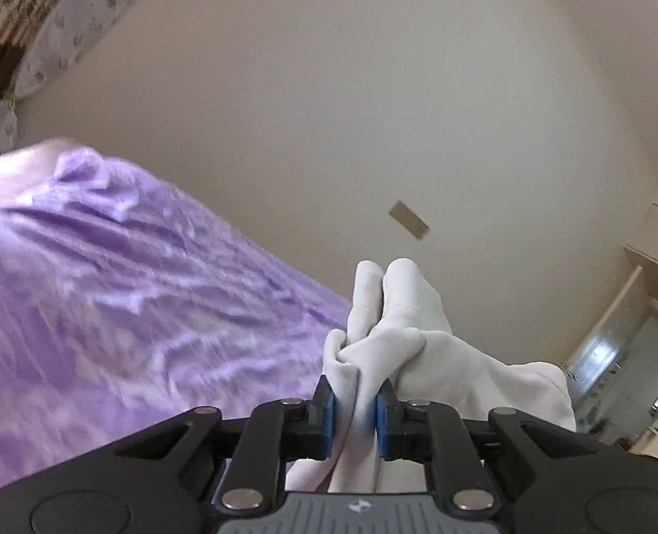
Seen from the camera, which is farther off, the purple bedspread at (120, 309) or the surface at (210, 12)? the surface at (210, 12)
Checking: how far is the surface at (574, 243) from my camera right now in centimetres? ~232 centimetres
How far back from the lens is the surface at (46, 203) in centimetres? ~51 centimetres
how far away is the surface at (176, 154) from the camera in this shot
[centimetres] ~169 centimetres
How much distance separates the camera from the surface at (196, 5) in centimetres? ~145 centimetres
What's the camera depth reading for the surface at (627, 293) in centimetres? ~242 centimetres
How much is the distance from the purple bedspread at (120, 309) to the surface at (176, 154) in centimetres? ~141 centimetres
